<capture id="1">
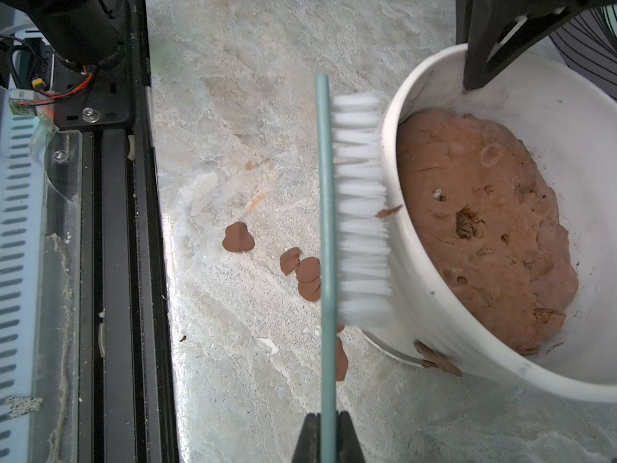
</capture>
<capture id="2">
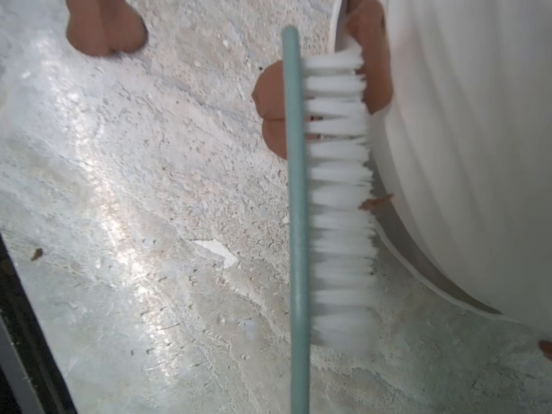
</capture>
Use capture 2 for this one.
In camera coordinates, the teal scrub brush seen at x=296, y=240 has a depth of 3.2 inches.
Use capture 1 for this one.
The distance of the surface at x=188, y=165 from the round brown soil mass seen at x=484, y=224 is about 10.4 inches.
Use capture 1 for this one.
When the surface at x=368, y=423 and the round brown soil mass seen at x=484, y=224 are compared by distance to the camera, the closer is the round brown soil mass seen at x=484, y=224.
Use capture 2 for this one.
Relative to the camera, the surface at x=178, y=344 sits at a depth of 6.2 inches.
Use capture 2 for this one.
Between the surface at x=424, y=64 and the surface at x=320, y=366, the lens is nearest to the surface at x=424, y=64.
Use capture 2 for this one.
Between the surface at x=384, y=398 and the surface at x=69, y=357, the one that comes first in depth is the surface at x=69, y=357.
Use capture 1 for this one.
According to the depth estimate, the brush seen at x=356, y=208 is 3.5 inches from the camera.
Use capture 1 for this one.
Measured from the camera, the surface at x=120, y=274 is 9.6 inches away.
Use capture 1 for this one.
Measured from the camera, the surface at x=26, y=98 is 10.2 inches away.
